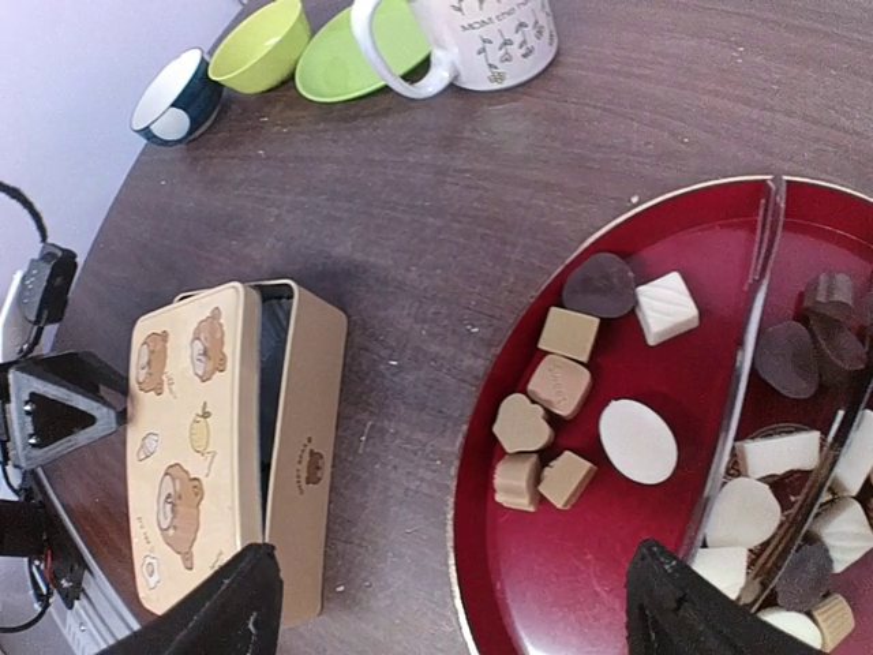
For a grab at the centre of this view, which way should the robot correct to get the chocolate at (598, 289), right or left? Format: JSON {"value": "right"}
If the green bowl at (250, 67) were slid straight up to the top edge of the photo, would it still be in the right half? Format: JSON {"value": "no"}
